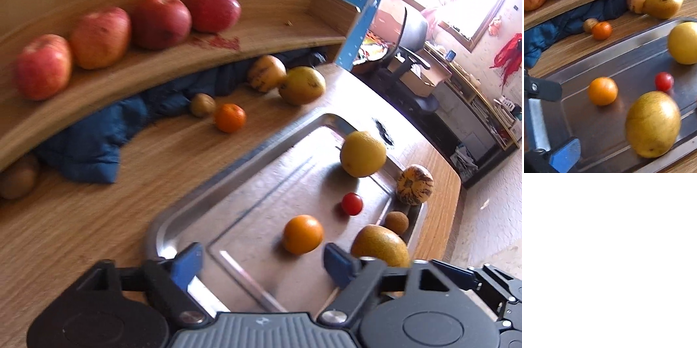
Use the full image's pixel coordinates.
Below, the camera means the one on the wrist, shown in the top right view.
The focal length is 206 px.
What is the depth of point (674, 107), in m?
0.184
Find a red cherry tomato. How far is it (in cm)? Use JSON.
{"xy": [664, 81], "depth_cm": 24.2}
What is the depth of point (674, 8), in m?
0.328
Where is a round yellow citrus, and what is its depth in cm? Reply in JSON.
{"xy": [690, 42], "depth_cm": 24.4}
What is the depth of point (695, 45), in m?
0.243
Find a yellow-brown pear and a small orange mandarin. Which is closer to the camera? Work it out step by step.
Yellow-brown pear: at (653, 123), depth ≈ 17.0 cm
Small orange mandarin: at (602, 90), depth ≈ 23.5 cm
Comparison: 17.0 < 23.5
Closer to the camera: yellow-brown pear
